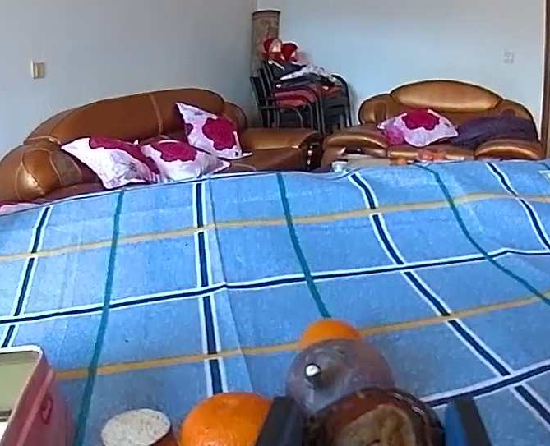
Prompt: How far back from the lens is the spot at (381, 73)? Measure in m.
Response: 4.16

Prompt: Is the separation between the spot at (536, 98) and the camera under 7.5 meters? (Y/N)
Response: Y

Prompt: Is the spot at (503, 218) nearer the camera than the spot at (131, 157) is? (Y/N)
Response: Y

